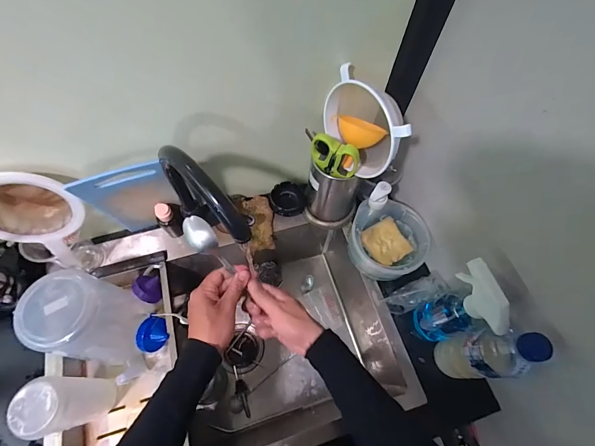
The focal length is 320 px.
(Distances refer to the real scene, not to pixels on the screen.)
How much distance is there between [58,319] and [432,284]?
0.596 metres

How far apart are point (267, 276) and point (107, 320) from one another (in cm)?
32.9

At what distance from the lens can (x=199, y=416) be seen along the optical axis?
0.739 metres

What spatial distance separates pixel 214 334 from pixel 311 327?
0.446 ft

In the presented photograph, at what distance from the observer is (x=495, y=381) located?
0.570 m

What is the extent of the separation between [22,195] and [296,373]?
2.033ft

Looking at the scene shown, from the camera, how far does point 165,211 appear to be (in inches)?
22.71

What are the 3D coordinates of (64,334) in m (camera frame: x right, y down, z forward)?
(-0.318, 0.152, 0.438)

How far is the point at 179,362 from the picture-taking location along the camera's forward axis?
0.412 meters

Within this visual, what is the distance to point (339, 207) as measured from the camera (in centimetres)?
62.3

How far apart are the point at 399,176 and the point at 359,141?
172mm

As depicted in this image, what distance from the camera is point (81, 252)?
61.2 cm

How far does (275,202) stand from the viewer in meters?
0.674

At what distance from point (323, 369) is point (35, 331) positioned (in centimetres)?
39.6

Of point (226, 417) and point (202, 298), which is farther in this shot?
point (226, 417)

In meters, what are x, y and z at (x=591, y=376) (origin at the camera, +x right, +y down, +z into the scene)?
(0.384, 0.201, 0.419)

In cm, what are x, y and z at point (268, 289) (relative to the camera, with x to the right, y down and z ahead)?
(-4.4, 10.3, 49.6)

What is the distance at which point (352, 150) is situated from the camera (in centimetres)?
47.2

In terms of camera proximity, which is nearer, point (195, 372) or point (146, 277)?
point (195, 372)

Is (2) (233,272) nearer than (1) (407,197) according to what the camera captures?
Yes

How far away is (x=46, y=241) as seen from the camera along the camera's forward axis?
21.09 inches

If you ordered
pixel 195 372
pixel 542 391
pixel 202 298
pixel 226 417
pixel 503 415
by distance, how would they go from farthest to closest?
pixel 226 417
pixel 503 415
pixel 542 391
pixel 202 298
pixel 195 372

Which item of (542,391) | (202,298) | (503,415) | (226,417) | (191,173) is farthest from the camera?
(226,417)
